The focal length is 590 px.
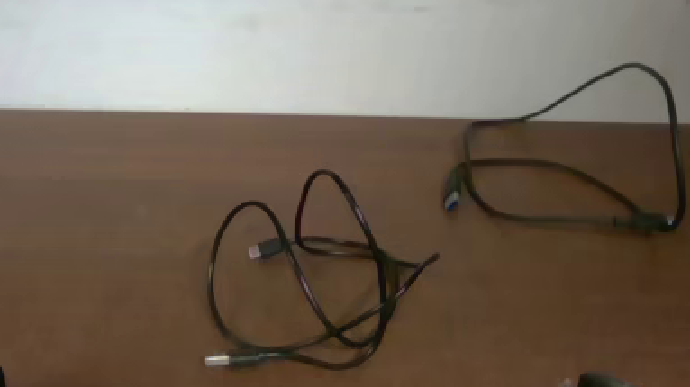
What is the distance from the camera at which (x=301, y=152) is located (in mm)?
547

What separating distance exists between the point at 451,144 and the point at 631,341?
10.30 inches

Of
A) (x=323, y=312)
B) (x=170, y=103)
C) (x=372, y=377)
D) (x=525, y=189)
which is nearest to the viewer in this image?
(x=372, y=377)

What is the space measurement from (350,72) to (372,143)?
0.278 feet

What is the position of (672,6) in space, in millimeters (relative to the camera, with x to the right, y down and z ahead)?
(308, -178, 575)

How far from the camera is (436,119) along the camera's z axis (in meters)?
0.620

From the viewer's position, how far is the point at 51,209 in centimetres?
44.3

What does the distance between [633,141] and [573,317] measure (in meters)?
0.295

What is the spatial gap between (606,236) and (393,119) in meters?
0.247

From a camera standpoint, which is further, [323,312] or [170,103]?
[170,103]

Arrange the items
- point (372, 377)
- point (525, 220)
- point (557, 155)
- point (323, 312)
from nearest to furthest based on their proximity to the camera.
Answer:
point (372, 377) → point (323, 312) → point (525, 220) → point (557, 155)

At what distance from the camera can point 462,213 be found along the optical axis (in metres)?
0.467

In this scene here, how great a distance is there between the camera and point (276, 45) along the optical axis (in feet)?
1.918

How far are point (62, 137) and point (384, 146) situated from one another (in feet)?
1.041

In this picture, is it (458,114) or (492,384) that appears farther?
(458,114)

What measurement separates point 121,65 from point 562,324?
0.479m

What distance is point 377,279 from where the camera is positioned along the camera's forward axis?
15.36 inches

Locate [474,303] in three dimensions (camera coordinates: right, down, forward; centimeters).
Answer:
(8.0, 6.8, 37.4)

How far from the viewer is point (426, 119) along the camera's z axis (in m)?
0.620

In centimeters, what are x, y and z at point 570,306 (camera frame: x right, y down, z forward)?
(13.9, 7.0, 37.7)

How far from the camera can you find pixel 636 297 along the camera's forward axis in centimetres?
38.8

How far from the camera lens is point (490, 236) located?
439 millimetres

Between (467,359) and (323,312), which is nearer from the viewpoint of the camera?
(467,359)
